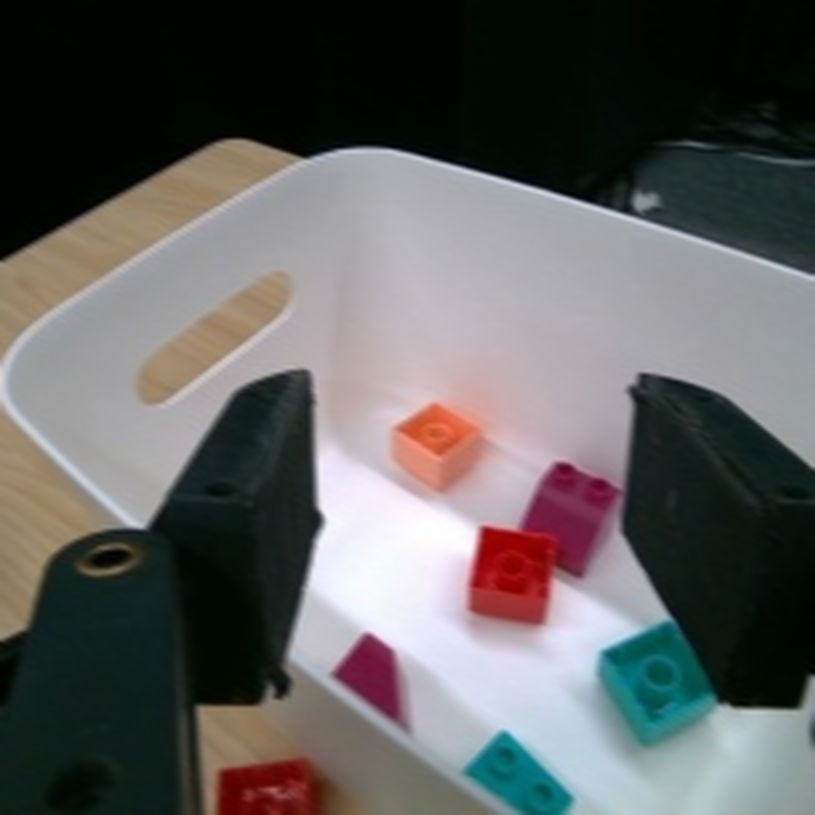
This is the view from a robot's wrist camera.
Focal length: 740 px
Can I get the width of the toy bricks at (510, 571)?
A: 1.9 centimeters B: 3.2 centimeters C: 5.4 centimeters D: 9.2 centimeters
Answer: B
